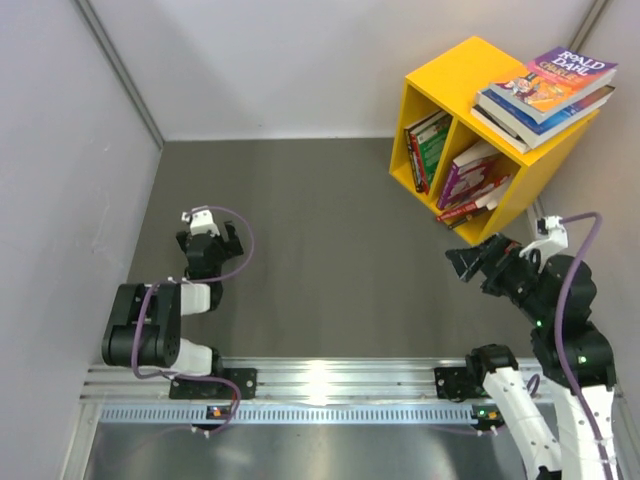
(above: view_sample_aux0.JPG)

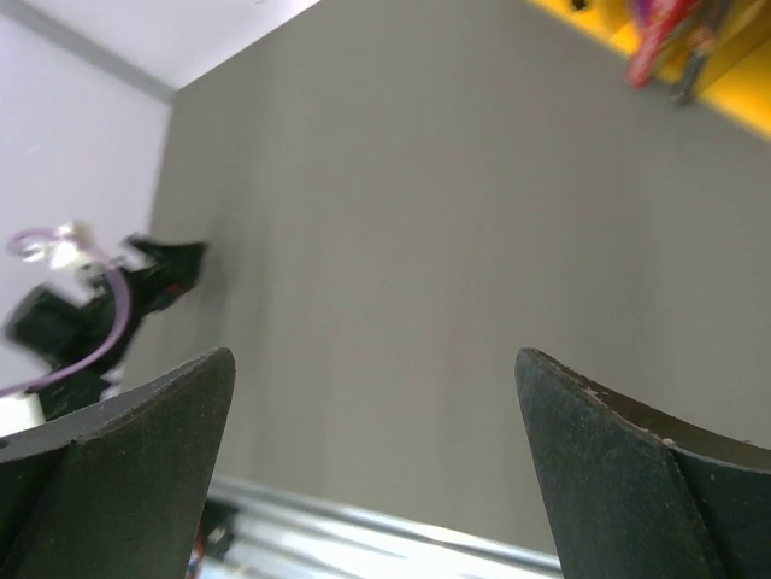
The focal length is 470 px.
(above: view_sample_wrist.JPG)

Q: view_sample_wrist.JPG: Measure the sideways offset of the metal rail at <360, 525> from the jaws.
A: 0.8 in left
